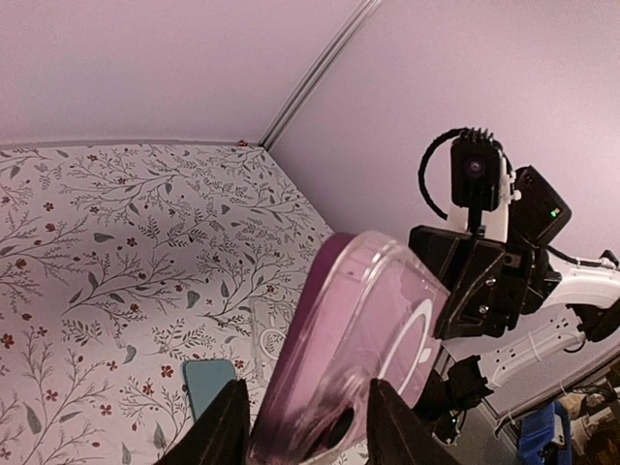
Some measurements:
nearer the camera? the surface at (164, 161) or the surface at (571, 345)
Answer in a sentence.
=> Between the surface at (164, 161) and the surface at (571, 345), the one closer to the camera is the surface at (571, 345).
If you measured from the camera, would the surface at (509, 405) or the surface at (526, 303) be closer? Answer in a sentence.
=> Between the surface at (509, 405) and the surface at (526, 303), the one more in the foreground is the surface at (526, 303).
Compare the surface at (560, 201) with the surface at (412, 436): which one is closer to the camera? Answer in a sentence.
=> Looking at the surface at (560, 201) and the surface at (412, 436), the camera sits closer to the surface at (412, 436).
